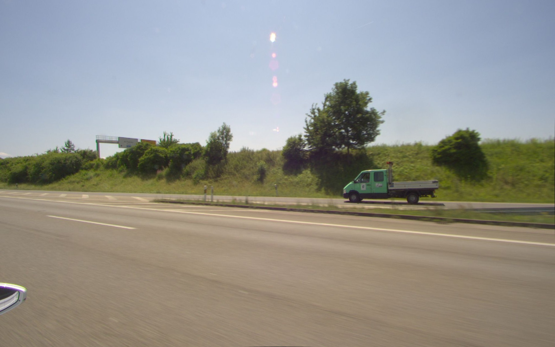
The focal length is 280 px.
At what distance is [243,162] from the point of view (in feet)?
115

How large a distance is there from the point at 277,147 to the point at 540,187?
82.9ft

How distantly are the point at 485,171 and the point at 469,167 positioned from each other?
1300 mm

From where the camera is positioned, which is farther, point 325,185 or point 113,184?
point 113,184

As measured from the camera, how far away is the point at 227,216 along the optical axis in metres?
11.4

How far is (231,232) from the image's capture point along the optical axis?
26.5 feet

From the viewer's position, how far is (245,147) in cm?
3974

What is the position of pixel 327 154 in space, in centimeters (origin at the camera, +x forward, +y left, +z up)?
(2906, -508, 239)

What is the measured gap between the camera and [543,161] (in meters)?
22.1

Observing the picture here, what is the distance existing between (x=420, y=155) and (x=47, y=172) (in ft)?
203

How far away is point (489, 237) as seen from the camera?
7600 mm

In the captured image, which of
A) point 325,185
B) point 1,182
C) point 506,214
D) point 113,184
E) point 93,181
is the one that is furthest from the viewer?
point 1,182

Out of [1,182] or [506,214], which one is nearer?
[506,214]

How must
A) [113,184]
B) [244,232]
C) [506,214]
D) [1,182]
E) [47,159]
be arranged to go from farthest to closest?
[1,182] → [47,159] → [113,184] → [506,214] → [244,232]

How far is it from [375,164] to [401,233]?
21.4m

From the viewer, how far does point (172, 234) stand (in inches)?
307

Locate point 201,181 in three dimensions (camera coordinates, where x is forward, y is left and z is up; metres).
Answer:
(35.61, 9.57, -0.35)

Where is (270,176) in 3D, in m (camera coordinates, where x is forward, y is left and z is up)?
(31.52, 0.79, 0.22)

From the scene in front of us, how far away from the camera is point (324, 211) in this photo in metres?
12.7

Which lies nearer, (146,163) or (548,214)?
(548,214)

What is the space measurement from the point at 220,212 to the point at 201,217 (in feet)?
5.64

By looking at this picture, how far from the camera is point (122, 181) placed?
42519mm

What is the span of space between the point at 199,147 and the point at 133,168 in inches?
525
